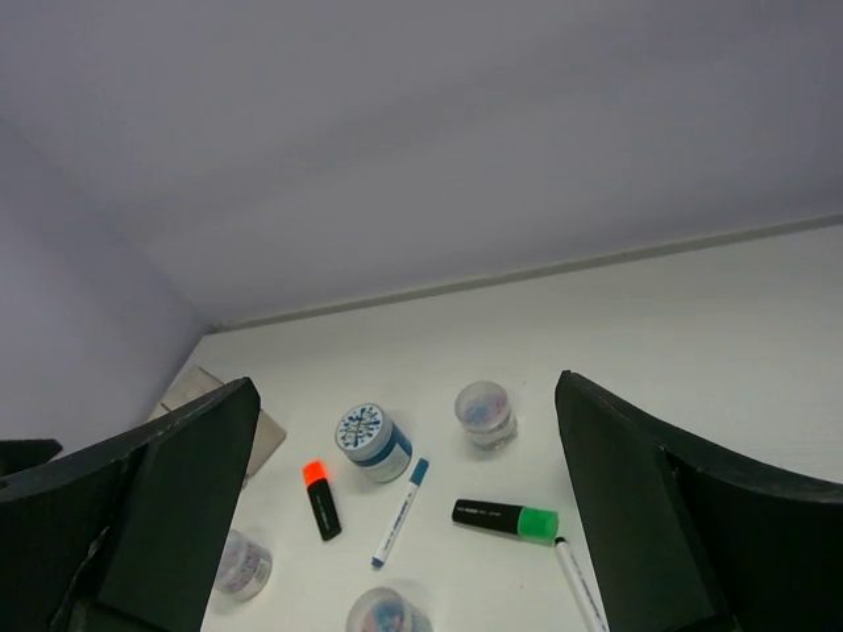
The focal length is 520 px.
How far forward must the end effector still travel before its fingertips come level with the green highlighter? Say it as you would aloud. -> three inches
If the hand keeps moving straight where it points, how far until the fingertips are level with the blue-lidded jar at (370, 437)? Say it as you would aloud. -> seven inches
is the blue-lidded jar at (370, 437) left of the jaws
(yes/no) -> yes
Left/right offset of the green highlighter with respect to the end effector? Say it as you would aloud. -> right four inches
